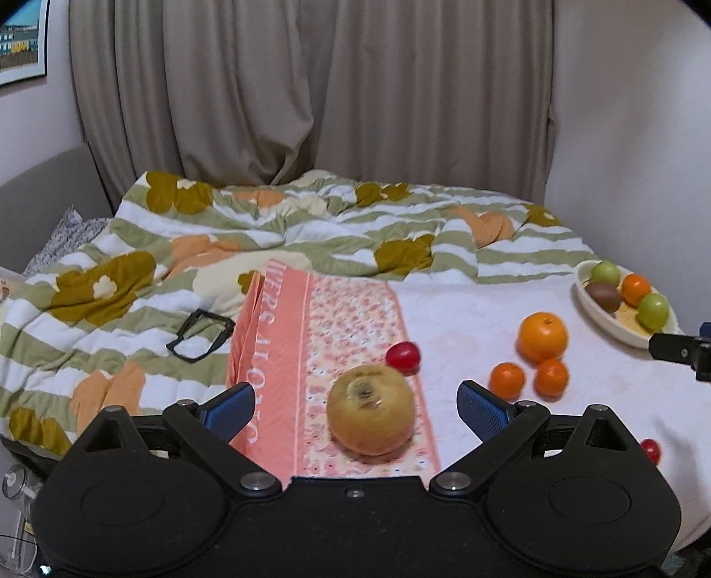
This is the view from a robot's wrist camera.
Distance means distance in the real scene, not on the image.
Pixel (422, 182) and pixel (97, 323) sit about 140cm from each other.
The z-distance from the camera to pixel (158, 202) is 88cm.
Pixel (556, 160) is at a depth of 121cm.
Pixel (242, 194) and pixel (556, 160) sit about 134cm from each other.
The nearer to the camera, of pixel (242, 194) and pixel (422, 182), is pixel (242, 194).
The distance from the camera to pixel (97, 323) is 62cm.
